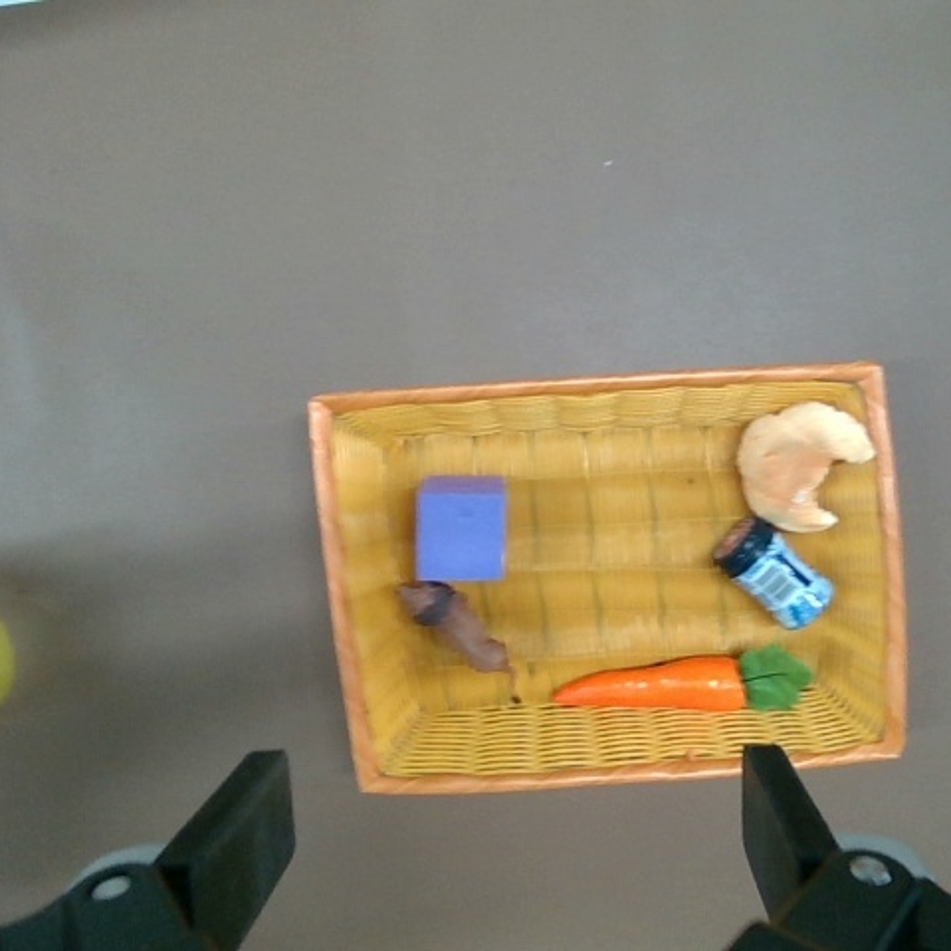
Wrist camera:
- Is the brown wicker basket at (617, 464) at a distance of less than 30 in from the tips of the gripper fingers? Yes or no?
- yes
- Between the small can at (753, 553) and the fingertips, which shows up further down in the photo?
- the fingertips
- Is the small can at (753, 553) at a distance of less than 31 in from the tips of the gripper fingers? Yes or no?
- yes
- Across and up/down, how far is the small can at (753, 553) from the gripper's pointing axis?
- right 5.7 in, down 1.5 in
